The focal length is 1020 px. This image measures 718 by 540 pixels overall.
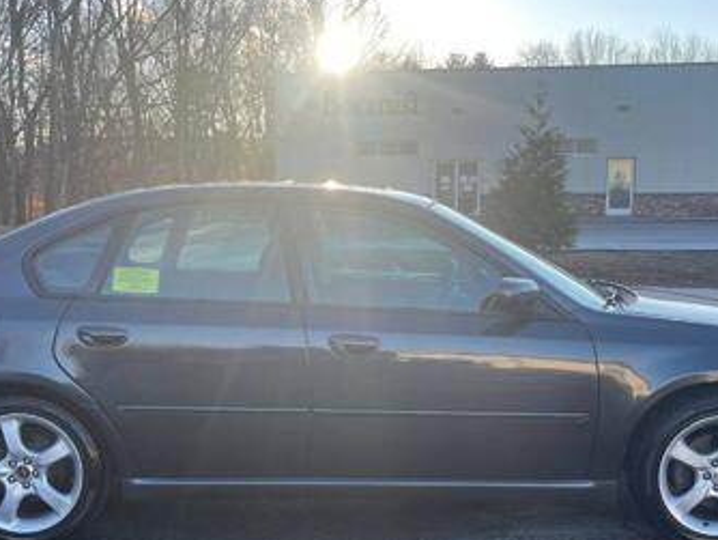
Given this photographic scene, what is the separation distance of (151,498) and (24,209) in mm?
42920

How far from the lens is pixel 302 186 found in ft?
15.5

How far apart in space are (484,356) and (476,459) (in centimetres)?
46

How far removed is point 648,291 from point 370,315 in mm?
1967

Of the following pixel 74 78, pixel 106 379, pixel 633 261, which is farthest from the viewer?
pixel 74 78

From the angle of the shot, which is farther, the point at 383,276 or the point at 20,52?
the point at 20,52

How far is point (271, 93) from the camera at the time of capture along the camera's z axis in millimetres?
46174

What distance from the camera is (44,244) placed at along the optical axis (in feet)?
15.0

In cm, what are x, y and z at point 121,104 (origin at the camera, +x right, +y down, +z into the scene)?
(-983, -680, 4298)

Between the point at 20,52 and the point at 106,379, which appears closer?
the point at 106,379

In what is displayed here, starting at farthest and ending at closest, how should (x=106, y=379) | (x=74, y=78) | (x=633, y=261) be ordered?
(x=74, y=78) → (x=633, y=261) → (x=106, y=379)

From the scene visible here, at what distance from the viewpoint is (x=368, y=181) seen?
42625mm

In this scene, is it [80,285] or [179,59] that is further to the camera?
[179,59]

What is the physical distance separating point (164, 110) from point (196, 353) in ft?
141

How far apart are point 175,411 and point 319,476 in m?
0.68

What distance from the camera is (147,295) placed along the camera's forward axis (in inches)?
176

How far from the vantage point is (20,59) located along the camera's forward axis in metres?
42.0

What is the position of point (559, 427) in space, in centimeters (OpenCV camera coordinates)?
(86, 68, 436)

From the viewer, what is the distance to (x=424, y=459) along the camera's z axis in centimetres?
438

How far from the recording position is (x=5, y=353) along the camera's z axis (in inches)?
171

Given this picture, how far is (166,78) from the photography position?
44083mm

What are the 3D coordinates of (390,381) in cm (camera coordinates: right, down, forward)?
(13, 48, 432)

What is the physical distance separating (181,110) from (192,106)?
989 millimetres
